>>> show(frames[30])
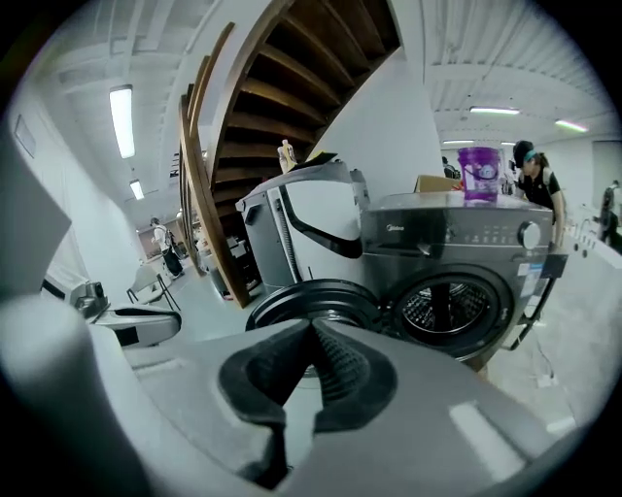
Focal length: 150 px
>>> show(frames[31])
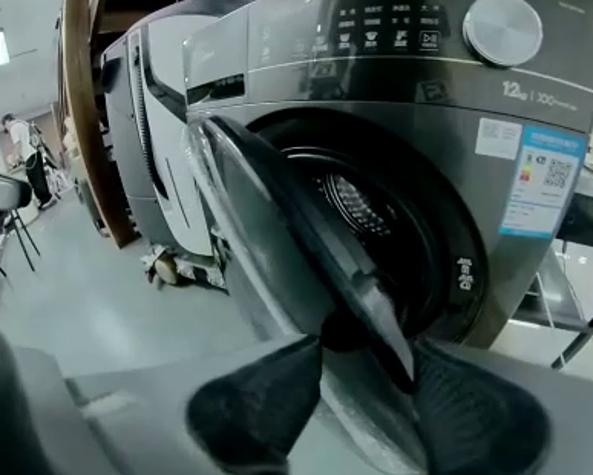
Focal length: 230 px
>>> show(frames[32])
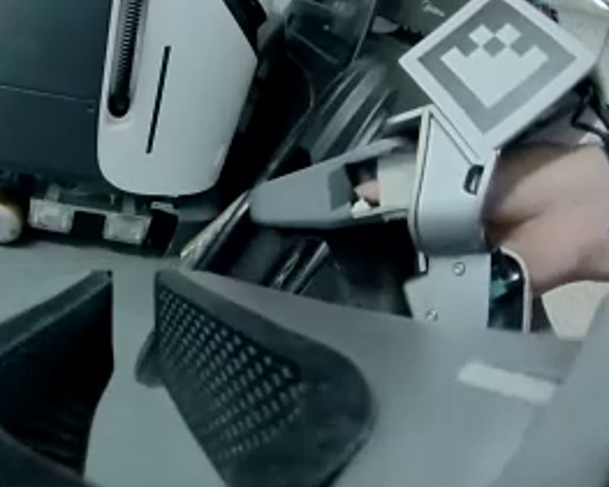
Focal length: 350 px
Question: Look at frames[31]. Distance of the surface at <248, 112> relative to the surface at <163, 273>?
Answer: 1.05 m.

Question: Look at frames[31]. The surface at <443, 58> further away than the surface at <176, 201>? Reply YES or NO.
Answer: NO.

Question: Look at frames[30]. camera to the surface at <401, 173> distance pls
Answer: 1.36 m.

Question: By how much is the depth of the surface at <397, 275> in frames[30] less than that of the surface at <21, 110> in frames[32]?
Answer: 0.07 m.

